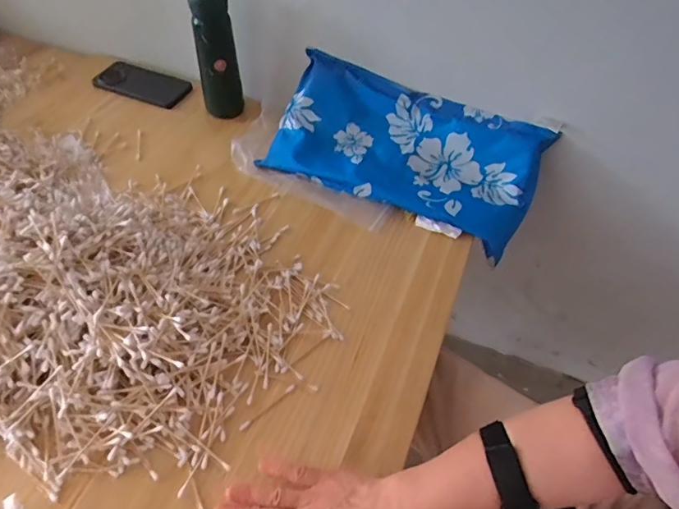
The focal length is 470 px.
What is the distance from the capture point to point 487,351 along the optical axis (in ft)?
2.98

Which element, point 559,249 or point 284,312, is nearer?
point 284,312

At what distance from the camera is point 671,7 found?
28.7 cm

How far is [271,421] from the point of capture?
0.46 meters

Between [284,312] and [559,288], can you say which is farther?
[559,288]

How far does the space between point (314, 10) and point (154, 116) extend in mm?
293

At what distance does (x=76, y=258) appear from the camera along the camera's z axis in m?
0.48

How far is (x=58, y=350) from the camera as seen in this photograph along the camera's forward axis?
44.8 centimetres

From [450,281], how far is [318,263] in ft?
0.53

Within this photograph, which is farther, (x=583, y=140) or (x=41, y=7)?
(x=41, y=7)

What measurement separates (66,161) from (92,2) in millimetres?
287

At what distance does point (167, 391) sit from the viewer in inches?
17.81

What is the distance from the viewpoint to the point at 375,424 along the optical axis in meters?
0.47

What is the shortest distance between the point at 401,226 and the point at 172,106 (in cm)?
41.5

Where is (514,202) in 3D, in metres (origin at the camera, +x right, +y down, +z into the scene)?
(0.216, -0.064, 0.577)

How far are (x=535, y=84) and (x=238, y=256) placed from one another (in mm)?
378

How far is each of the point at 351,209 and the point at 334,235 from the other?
0.04m

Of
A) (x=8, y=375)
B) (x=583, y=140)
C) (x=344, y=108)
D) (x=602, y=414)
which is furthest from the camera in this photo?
(x=344, y=108)

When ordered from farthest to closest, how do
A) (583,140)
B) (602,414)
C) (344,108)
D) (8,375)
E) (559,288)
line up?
1. (559,288)
2. (344,108)
3. (583,140)
4. (8,375)
5. (602,414)

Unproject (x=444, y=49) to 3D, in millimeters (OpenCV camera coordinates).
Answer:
(121, -235, 535)

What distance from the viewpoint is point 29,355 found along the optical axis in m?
0.45

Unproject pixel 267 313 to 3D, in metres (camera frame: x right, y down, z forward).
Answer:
(-0.079, 0.065, 0.512)

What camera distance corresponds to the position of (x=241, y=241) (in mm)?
570
